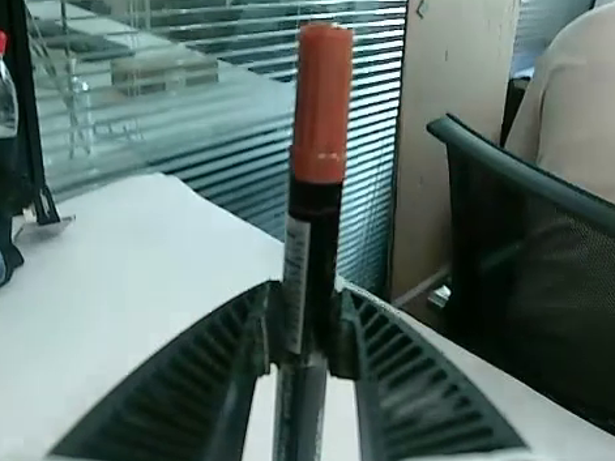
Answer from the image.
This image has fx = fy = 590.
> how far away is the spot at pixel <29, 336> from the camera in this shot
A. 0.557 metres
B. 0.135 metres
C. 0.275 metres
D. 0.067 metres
A. 0.557 metres
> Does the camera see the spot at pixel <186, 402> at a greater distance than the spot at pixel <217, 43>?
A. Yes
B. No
B. No
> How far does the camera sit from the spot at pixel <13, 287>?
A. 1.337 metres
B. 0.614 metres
B. 0.614 metres
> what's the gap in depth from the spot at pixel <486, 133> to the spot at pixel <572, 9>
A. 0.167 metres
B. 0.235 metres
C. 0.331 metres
C. 0.331 metres
